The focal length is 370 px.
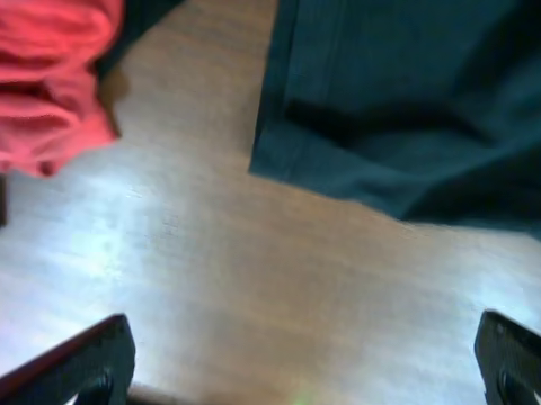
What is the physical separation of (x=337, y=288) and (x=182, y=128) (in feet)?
0.477

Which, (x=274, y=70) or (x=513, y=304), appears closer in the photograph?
(x=274, y=70)

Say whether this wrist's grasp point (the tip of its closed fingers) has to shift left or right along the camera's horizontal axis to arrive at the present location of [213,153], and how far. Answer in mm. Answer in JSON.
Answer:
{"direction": "left", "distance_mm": 43}

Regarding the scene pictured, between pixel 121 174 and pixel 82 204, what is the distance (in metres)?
0.042

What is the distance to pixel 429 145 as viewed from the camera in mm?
195

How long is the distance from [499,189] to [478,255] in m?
0.046

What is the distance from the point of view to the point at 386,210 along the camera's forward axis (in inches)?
8.51

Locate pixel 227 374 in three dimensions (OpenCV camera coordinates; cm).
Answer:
(-3.6, 14.4, 31.0)

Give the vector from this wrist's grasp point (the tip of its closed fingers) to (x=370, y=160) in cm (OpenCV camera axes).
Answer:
(4.8, -5.8, 11.0)

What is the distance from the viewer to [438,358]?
25.4cm

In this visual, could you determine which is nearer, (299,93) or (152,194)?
(299,93)

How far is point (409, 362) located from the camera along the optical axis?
262 millimetres

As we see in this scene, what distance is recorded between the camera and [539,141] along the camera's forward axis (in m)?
0.180

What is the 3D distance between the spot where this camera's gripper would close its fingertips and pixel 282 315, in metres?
0.182

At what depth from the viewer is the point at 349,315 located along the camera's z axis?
0.842 feet

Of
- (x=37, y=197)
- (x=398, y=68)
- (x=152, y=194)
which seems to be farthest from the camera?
(x=37, y=197)

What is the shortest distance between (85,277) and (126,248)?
5.2 cm

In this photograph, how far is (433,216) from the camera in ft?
0.686

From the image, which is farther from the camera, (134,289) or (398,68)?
(134,289)

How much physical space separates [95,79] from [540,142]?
0.247 metres

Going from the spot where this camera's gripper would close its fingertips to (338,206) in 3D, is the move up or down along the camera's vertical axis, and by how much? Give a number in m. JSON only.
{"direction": "up", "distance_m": 0.031}

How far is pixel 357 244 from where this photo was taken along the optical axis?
231 mm

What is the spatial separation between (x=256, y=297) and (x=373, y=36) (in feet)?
0.615

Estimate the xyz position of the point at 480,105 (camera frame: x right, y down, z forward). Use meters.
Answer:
(0.110, -0.051, 0.180)

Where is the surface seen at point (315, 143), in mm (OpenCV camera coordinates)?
(25, -33, 202)

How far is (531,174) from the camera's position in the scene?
0.188 meters

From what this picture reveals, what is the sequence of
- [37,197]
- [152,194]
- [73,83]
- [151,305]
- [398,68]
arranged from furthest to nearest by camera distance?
[151,305] → [37,197] → [152,194] → [73,83] → [398,68]
